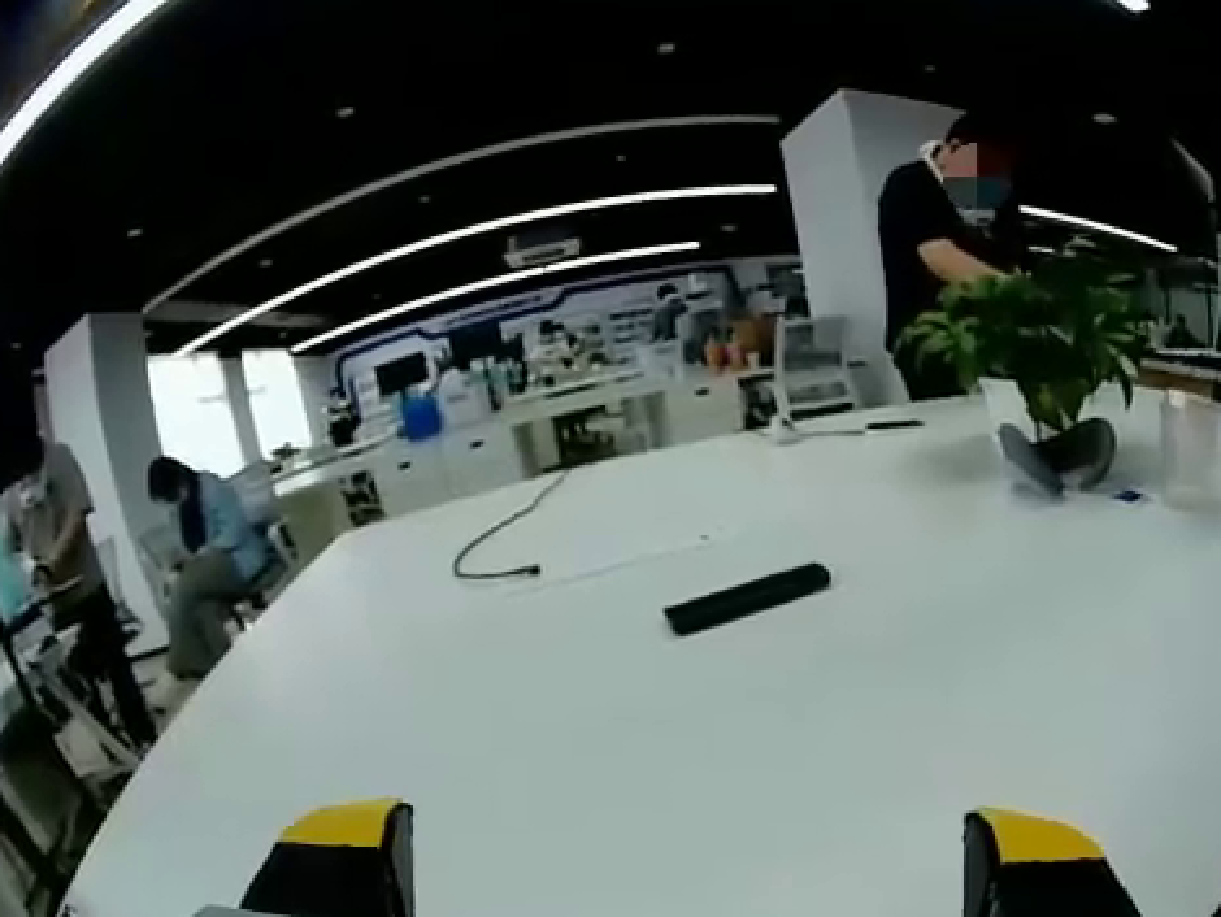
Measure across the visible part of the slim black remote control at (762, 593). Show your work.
Physical size ≈ 15.5 cm
Opposite edges: (666, 625), (829, 571)
Apparent size = √((829 - 666)² + (625 - 571)²) = 172 px
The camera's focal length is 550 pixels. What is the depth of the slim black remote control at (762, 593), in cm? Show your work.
Depth = focal length × physical size / apparent size = 550 × 15.5 / 172 = 49.6 cm
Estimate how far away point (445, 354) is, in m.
4.755
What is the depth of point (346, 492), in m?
3.201
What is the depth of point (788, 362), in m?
2.843
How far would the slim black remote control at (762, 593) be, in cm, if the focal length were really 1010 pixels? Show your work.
Depth = focal length × physical size / apparent size = 1010 × 15.5 / 172 = 91.0 cm
